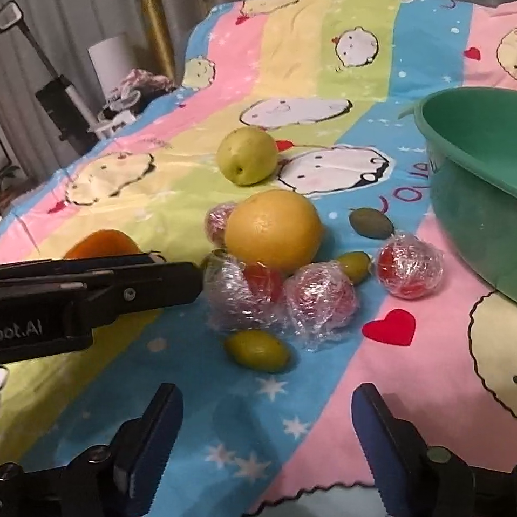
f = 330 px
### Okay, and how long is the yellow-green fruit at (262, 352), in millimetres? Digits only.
33

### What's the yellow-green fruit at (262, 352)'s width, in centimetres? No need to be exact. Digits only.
2

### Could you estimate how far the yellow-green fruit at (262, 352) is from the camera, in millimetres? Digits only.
152

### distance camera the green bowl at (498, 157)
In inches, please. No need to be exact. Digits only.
8

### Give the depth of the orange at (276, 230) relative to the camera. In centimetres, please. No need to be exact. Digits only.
18

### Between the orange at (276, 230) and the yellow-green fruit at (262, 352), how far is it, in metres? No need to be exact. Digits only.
0.07

